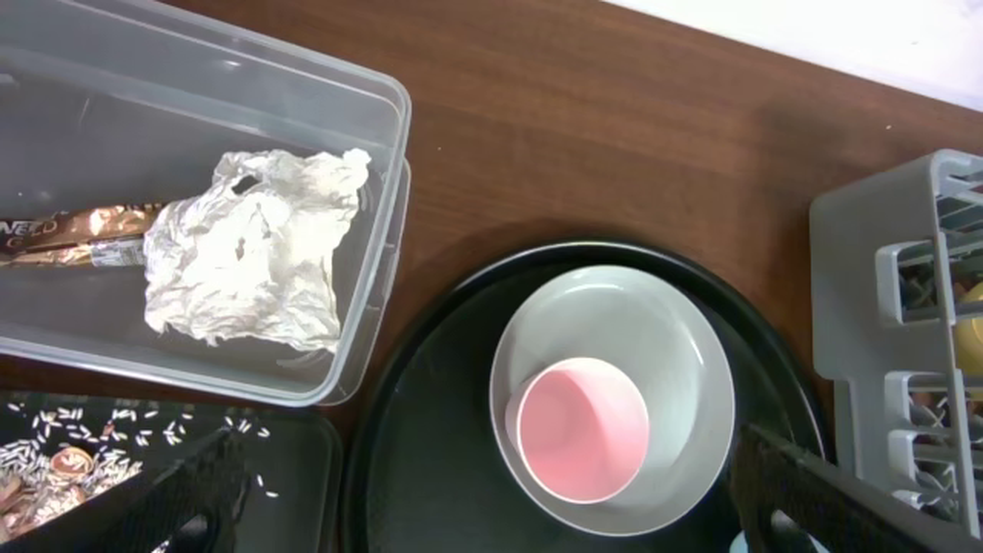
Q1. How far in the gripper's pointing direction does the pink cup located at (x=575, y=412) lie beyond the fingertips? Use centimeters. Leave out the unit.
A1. 20.8

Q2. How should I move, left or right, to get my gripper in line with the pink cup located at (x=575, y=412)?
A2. right

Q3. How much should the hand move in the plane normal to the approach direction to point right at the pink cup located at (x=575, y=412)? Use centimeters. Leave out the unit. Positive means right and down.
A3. (5.9, 17.2)

